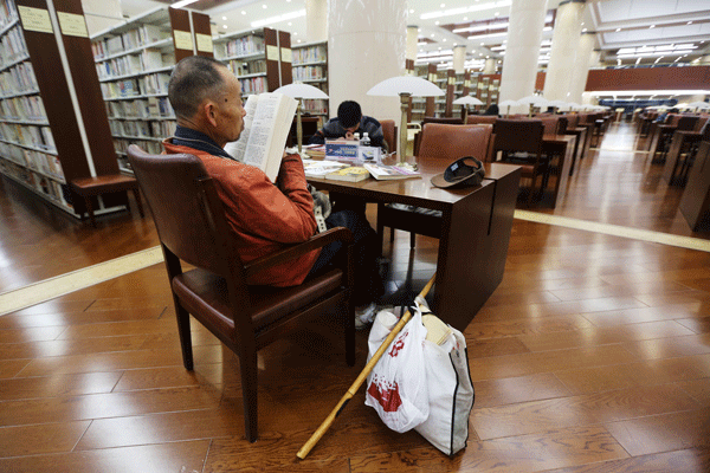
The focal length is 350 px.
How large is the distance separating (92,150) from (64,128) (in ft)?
0.89

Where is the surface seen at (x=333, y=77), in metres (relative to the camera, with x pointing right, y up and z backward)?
(-0.26, 1.89, -4.13)

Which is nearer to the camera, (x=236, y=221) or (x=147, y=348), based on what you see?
(x=236, y=221)

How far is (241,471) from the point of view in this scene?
103 cm

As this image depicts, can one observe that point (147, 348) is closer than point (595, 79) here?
Yes

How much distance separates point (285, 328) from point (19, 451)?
94 centimetres

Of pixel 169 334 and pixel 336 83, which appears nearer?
pixel 169 334

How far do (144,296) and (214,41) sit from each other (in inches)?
179

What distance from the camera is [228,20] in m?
12.2

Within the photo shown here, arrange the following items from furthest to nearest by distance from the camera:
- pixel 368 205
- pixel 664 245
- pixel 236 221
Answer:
pixel 368 205 > pixel 664 245 > pixel 236 221

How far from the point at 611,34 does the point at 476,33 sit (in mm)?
6815

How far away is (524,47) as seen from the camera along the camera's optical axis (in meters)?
7.75

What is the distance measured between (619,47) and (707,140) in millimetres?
20166

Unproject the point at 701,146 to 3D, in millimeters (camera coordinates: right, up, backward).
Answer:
(3170, 829, -3184)

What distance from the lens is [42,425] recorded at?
119 centimetres

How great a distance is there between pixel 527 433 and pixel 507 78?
8.81 meters

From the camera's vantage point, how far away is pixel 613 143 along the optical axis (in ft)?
31.6

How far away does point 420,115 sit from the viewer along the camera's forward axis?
36.3 ft

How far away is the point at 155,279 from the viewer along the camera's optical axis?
217cm

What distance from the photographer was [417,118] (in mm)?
11125

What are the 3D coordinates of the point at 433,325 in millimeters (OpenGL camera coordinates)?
(244, -277, -1078)

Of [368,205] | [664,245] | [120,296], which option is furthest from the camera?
[368,205]

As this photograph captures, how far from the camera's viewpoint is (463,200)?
1266mm
